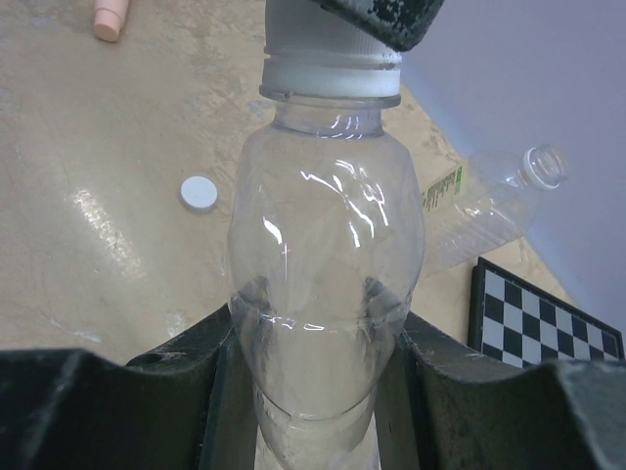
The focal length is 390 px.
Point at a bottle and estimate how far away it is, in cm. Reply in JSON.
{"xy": [481, 206], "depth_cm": 36.1}
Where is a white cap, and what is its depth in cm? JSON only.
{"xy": [323, 56], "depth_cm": 8.2}
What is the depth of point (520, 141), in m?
0.60
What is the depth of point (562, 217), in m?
0.62
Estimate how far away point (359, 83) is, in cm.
8.5
